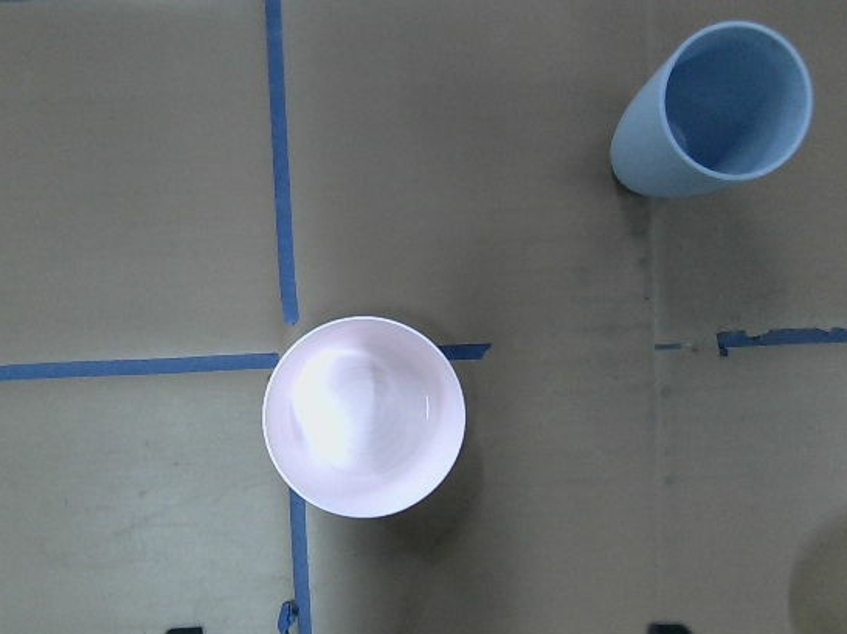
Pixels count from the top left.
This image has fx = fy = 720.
lateral correction for the cup at [719, 117]: right
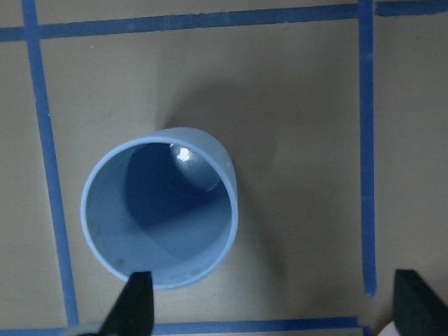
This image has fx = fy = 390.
lateral correction for the cup at [160, 208]: left
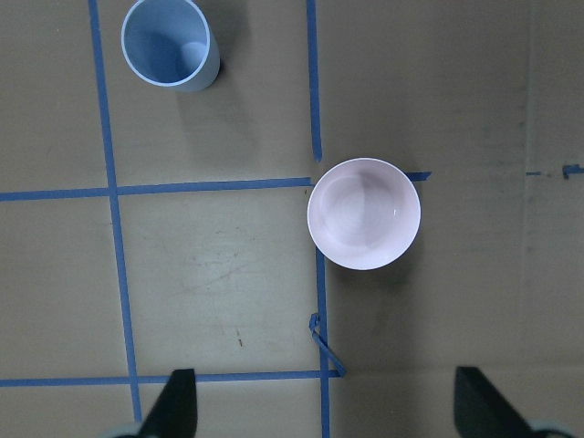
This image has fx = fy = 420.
lateral correction for the cup at [169, 45]: left
